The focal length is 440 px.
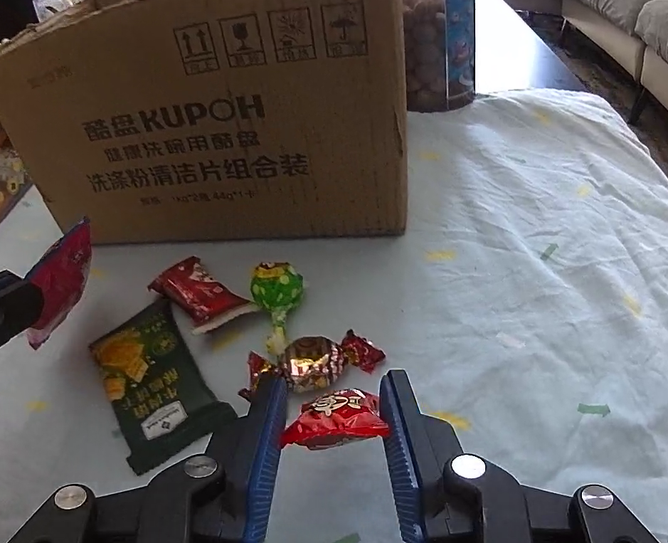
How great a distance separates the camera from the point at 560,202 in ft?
0.80

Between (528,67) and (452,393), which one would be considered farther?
(528,67)

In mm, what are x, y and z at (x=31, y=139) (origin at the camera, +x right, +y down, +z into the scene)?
(-175, -76, 201)

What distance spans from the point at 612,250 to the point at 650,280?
29mm

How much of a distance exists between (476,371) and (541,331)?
39mm

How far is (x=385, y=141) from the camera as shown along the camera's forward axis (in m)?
0.19

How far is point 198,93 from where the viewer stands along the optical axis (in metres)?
0.18

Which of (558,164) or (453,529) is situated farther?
(558,164)

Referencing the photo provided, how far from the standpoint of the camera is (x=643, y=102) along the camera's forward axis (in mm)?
974

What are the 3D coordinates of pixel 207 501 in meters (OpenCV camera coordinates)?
(-0.022, 0.040, 0.067)

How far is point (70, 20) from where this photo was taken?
9.37 inches

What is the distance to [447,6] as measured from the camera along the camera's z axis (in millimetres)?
276

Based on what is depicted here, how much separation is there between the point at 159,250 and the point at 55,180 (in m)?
0.08

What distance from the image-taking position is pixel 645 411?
0.15 m

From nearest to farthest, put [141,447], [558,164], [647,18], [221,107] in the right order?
[141,447] → [221,107] → [558,164] → [647,18]

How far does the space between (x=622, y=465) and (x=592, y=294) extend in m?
0.09

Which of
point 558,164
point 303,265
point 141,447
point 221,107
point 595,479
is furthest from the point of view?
point 558,164

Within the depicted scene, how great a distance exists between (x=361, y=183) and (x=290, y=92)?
58 mm

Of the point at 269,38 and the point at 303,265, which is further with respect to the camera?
the point at 303,265

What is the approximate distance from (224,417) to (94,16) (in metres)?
0.19

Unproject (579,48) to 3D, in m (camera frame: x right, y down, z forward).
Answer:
(1.024, -0.923, 1.448)

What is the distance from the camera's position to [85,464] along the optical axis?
0.16m

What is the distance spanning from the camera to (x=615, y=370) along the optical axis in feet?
0.54
